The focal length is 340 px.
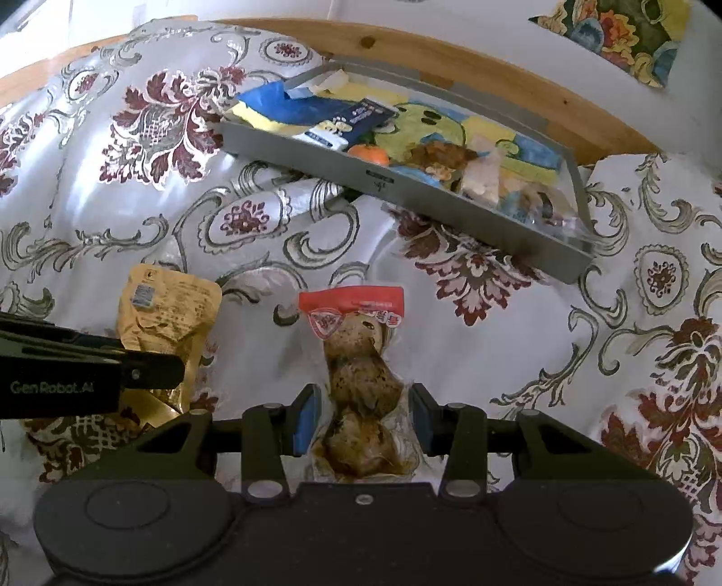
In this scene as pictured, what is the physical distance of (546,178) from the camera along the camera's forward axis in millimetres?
354

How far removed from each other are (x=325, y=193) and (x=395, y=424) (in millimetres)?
213

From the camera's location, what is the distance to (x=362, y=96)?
39.4 cm

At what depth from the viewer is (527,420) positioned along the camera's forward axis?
0.083 m

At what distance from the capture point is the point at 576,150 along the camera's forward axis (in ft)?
1.194

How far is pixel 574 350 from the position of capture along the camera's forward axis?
0.217 m

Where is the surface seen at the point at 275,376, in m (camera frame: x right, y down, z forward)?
(-0.058, 0.042, 0.213)

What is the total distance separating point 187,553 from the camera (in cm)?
3.6

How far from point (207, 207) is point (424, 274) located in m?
0.212

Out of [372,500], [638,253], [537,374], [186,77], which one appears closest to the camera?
[372,500]

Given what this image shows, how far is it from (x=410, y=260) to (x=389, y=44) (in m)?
0.356

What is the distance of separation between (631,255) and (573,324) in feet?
0.384

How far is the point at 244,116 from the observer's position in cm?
28.1

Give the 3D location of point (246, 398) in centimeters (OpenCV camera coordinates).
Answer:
(-7.5, 5.5, 20.0)

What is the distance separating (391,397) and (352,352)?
26 mm

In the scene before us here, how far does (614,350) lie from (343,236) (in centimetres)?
23.2

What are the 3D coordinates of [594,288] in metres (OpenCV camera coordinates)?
(0.194, -0.019, 0.236)

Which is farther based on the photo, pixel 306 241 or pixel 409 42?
pixel 409 42

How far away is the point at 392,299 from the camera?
171mm

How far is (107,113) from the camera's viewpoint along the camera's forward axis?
9.31 inches

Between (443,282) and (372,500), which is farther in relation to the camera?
(443,282)

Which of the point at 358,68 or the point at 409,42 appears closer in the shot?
the point at 409,42

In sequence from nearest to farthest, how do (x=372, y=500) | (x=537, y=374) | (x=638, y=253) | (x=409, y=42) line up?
(x=372, y=500) → (x=537, y=374) → (x=638, y=253) → (x=409, y=42)
